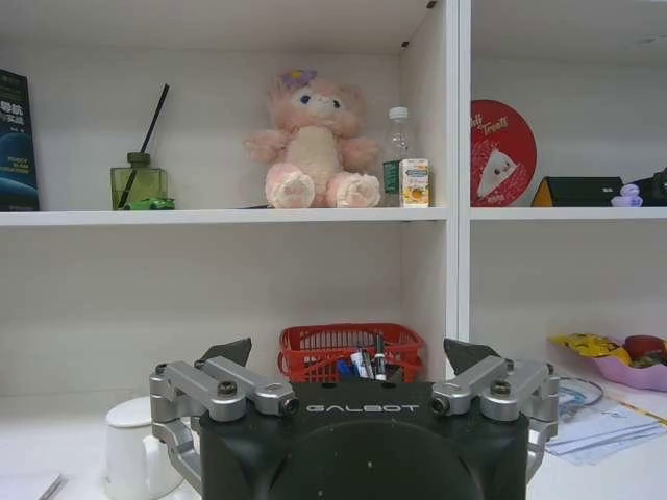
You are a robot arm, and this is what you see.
| closest to lens, the spot at (351, 44) or the spot at (495, 338) | the spot at (351, 44) |
| the spot at (409, 182) range from camera | 0.639 m |
| the spot at (600, 28) z distance from camera | 0.713 m |
| camera-to-spot at (628, 111) distance | 0.882 m |
